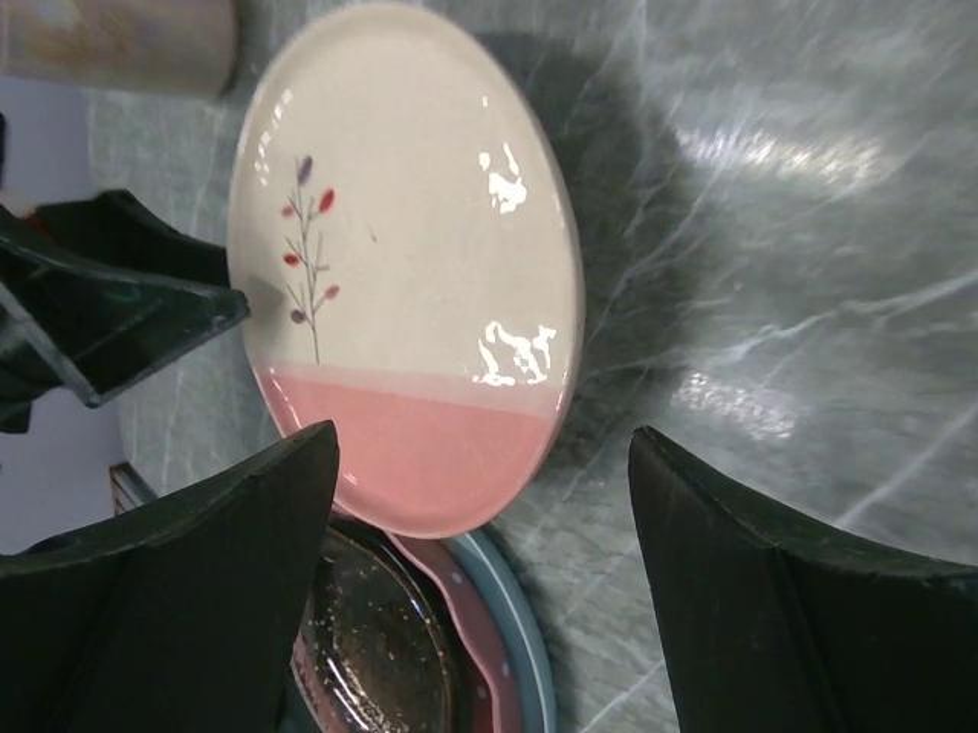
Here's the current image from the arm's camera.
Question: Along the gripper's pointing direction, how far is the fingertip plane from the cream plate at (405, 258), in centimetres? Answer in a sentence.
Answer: The cream plate at (405, 258) lies ahead of the gripper tips, along the gripper axis, by 9.6 cm.

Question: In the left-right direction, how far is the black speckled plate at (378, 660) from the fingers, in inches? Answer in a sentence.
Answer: Compared with the fingertips, the black speckled plate at (378, 660) sits off to the side by 2.5 in to the left.

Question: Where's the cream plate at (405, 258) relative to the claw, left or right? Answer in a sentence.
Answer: To line up with the cream plate at (405, 258), the gripper must shift left.

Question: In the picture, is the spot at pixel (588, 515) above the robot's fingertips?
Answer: No.

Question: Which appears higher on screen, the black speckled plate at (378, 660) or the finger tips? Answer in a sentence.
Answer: In the image, the finger tips appear higher than the black speckled plate at (378, 660).

